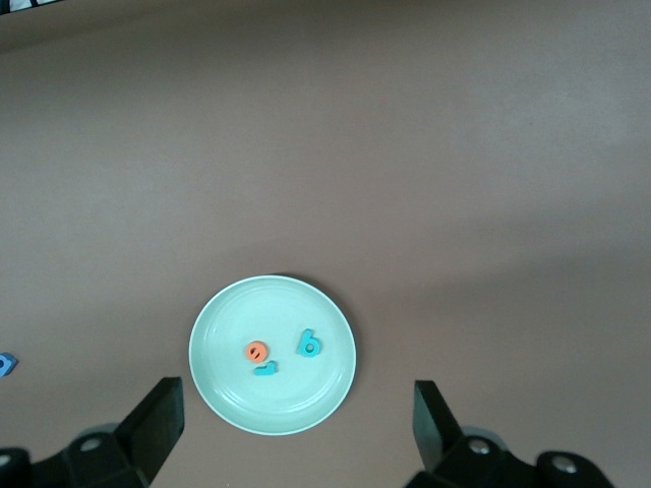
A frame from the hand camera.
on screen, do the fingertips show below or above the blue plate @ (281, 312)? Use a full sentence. In the image, the fingertips are below the blue plate @ (281, 312).
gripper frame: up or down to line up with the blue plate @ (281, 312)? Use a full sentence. To aim directly at the blue plate @ (281, 312), the end effector must shift, in its own frame, down.
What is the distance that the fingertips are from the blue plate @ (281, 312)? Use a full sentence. The separation between the fingertips and the blue plate @ (281, 312) measures 32.2 centimeters.
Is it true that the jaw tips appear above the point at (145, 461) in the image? Yes.
